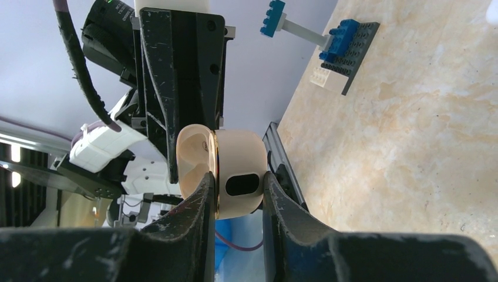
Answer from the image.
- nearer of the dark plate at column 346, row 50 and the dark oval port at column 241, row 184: the dark oval port
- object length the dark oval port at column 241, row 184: 2 cm
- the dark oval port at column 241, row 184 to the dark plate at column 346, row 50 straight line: 44 cm
